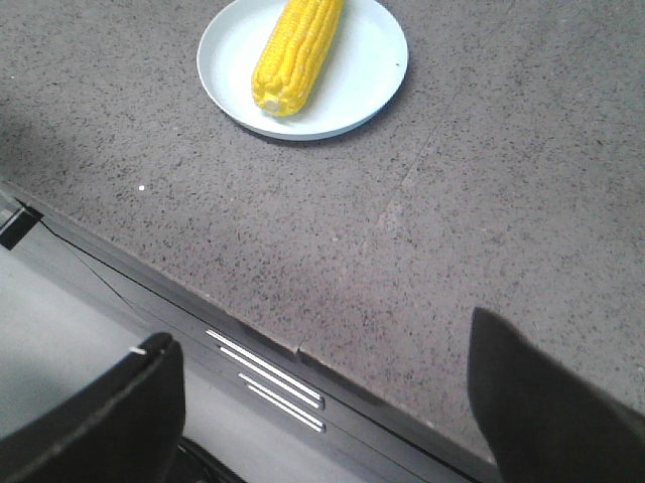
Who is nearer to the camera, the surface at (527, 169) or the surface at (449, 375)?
the surface at (449, 375)
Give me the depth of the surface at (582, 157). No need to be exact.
roughly 41 centimeters
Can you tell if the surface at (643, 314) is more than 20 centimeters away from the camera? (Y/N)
Y
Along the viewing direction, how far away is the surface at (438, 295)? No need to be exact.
roughly 35 centimeters
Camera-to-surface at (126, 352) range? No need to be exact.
roughly 118 centimeters
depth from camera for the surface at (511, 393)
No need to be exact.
roughly 10 centimeters
